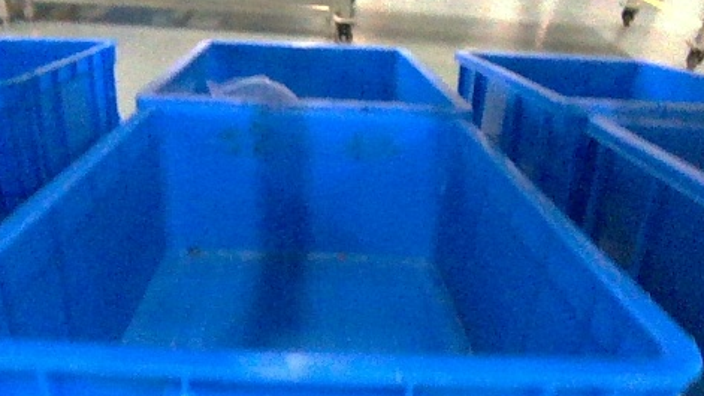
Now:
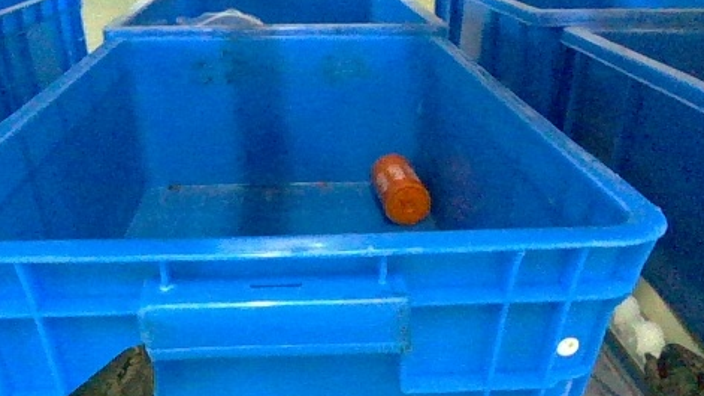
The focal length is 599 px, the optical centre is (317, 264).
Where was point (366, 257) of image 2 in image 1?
[393, 385]
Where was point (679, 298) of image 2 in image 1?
out of view
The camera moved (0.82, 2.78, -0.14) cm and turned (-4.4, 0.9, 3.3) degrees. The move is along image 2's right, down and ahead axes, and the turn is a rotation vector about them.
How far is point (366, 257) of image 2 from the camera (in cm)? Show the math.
Same point in image 1: (393, 385)
Lens distortion: small
Corrected for the turn = (393, 385) rotated by (4.4, -0.9, -3.3) degrees = (388, 333)
Shift in y = 333 − 257 = 76 px
Pixels from centre = 333 − 264 = 69 px
Depth = (focal length × move down − pixels from centre × move ahead) ÷ shift = (599 × 2.78 − 69 × (-0.14)) ÷ 76 = (1665.22 − (-9.66)) ÷ 76 = 1674.88 ÷ 76 = 22.0 cm
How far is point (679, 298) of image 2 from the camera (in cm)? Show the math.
Same point in image 1: out of view, so can't triangulate
Depth ≈ 46.7 cm
